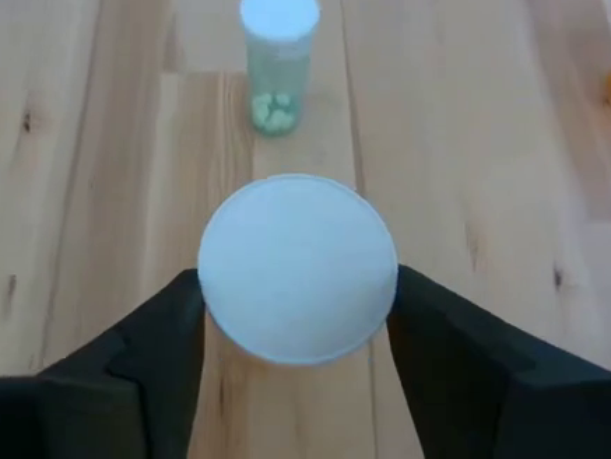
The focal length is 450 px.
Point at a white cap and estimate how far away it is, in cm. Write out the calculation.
Position in the image: (295, 253)
Edges: (199, 270), (396, 270)
Size in the image = 396 - 199 = 197 px
True size ~ 4.3 cm
Depth = focal length * true size / size in the image = 450 * 4.3 / 197 = 9.8 cm
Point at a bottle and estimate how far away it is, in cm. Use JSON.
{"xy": [280, 4], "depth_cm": 15.0}
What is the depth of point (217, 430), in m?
0.158
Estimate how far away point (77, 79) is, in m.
0.214
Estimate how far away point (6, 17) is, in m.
0.228
